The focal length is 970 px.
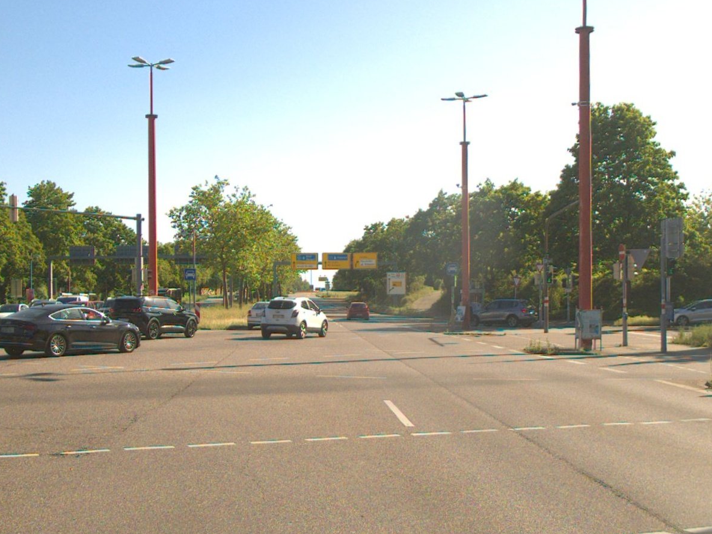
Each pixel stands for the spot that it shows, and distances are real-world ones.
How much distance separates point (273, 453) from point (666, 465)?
3.90 m

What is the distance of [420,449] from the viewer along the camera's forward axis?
10498 millimetres

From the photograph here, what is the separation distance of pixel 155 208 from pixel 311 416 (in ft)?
118

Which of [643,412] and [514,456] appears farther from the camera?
[643,412]

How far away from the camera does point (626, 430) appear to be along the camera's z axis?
12.1m

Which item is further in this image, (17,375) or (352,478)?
(17,375)

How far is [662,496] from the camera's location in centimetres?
806

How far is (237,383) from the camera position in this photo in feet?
59.0

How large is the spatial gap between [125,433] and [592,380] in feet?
36.0

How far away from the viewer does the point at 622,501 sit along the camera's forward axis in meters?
7.90

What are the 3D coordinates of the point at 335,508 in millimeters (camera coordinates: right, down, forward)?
(-158, 1767, 7402)

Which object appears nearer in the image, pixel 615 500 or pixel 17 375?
pixel 615 500

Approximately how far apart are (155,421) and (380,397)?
4.42m

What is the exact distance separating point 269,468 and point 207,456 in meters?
0.92

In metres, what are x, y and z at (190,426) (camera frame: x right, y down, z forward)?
(-2.06, 1.90, 11.97)

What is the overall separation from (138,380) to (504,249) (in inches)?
2387

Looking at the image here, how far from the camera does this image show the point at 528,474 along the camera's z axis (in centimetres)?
913

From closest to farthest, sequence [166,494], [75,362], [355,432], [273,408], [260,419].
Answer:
[166,494], [355,432], [260,419], [273,408], [75,362]

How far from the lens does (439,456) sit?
32.5ft

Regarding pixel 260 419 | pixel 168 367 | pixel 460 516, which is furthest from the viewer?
pixel 168 367

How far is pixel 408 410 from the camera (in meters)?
14.1

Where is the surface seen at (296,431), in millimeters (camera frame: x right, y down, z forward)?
(-735, 1924, 11868)

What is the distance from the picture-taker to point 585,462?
32.3 feet
